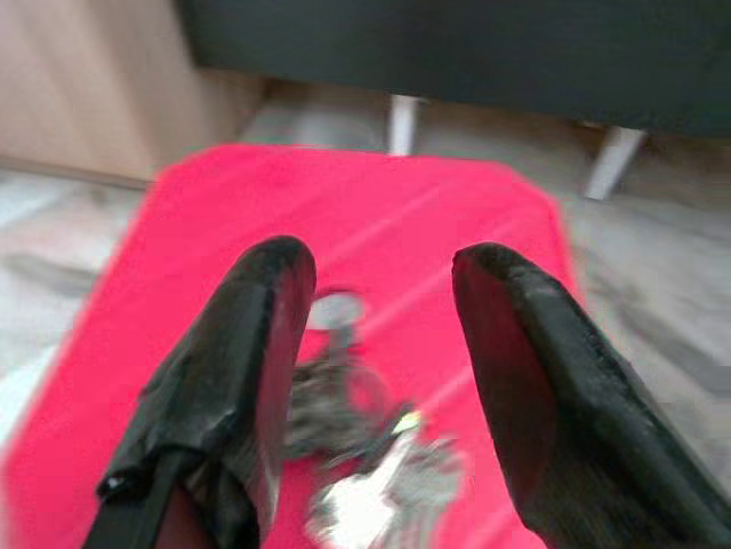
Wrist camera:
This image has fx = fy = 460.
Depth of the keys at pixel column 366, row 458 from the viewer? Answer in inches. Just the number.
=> 6.3
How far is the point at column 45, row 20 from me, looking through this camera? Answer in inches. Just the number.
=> 23.2
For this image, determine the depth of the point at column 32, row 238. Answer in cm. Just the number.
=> 83.9
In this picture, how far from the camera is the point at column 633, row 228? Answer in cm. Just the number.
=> 84.5
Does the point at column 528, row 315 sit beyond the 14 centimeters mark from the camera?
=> no
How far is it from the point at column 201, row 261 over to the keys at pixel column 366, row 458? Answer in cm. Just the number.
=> 13.1
